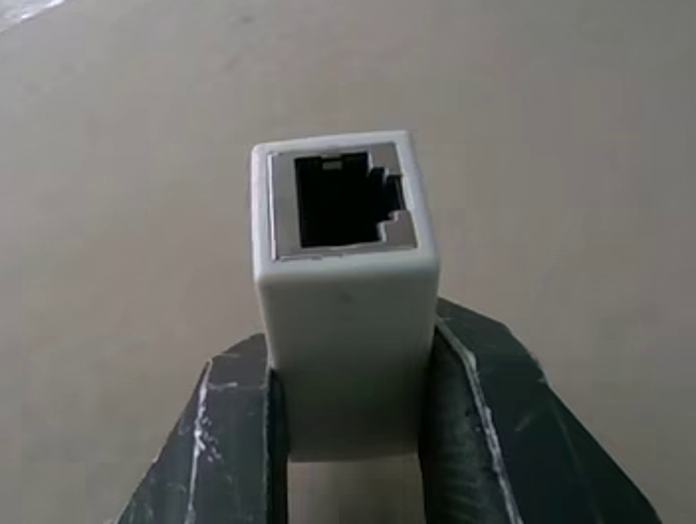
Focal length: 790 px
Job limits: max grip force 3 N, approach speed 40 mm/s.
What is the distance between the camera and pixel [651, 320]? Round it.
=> roughly 12 cm
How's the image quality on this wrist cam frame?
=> It's a bit soft and grainy, with dull, low-contrast lighting.
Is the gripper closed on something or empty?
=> It's closed on something, with a jaw pressed against each side.
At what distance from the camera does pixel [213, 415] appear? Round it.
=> roughly 7 cm
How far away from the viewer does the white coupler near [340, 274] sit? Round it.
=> roughly 8 cm
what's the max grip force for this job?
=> 3 N
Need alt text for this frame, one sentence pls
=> A white connector with a metal-framed socket held between two dark gripper jaws over a plain beige-grey surface.
